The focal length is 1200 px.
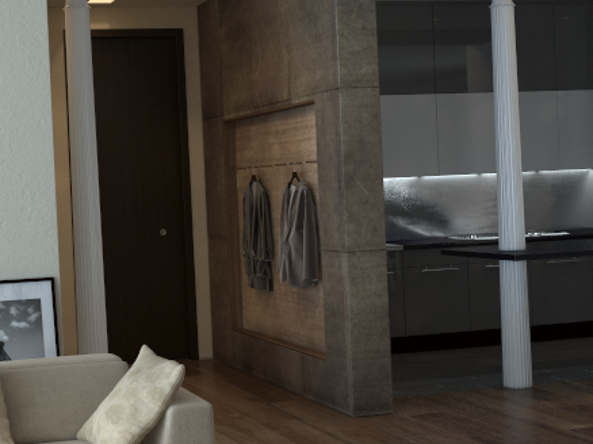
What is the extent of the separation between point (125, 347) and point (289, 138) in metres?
2.60

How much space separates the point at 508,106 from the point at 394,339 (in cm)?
258

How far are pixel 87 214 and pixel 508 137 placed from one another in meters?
2.95

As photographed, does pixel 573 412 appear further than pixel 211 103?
No

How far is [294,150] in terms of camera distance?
8.47m

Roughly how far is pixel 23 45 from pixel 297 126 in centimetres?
231

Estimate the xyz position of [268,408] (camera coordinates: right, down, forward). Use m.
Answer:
(-0.19, 1.22, 7.88)

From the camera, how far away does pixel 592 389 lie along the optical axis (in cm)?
825

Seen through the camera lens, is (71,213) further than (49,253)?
Yes

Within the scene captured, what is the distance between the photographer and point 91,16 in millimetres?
9789

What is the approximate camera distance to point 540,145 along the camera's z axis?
36.2 feet

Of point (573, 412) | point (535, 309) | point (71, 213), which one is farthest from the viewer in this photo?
point (535, 309)

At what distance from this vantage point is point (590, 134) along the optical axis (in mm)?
11225

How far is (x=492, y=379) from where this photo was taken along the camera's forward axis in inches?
344

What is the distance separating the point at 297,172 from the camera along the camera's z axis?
8.28 metres

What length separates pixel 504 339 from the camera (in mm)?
8415

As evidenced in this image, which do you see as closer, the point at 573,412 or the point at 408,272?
the point at 573,412

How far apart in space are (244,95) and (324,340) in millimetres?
2077

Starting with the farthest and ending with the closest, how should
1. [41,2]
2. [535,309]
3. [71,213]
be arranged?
1. [535,309]
2. [71,213]
3. [41,2]

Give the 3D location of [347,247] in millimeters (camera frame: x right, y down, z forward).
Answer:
(306, 153, 7449)

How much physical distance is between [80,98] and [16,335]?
1542 mm

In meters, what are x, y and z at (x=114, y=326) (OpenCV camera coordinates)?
(-1.53, 0.88, 9.99)

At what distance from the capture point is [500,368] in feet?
30.2
